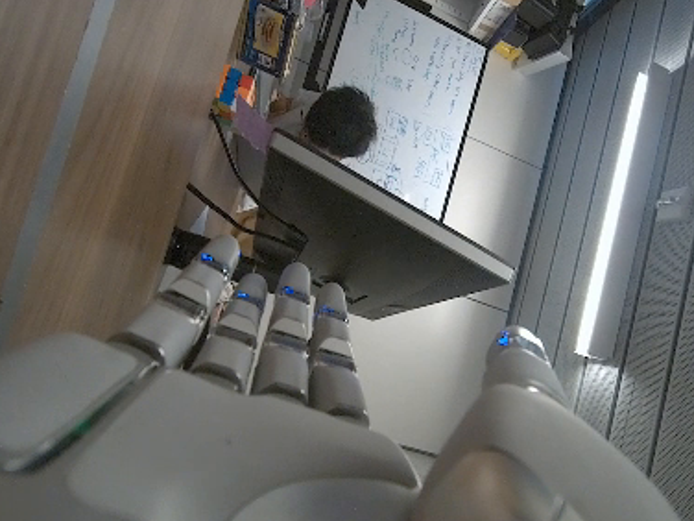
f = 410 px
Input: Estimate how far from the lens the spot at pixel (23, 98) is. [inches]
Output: 7.6 in.
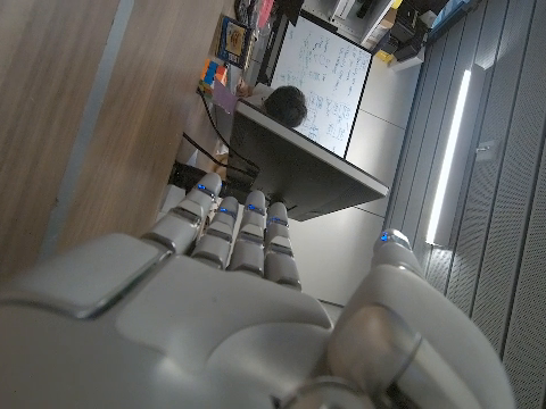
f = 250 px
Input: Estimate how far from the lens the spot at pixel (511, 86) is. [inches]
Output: 58.5 in.
